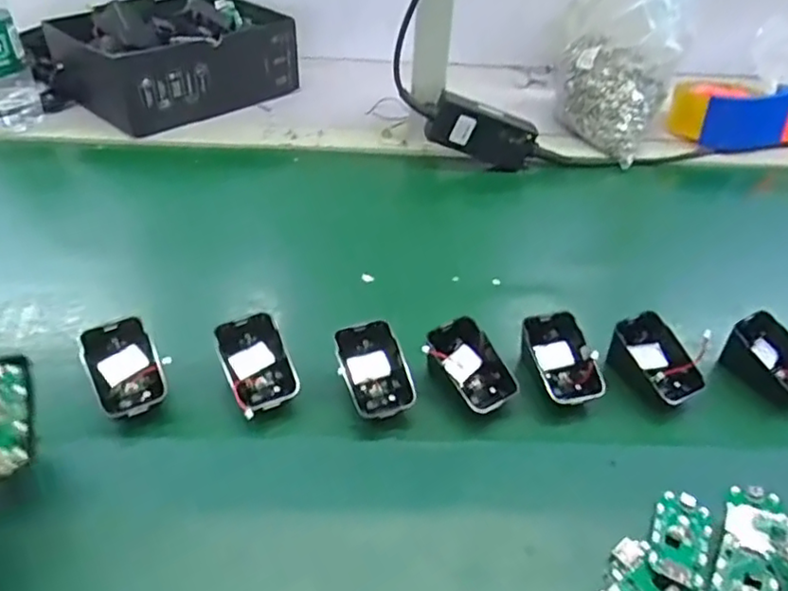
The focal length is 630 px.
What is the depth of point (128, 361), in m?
0.42
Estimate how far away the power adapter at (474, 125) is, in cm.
67.9
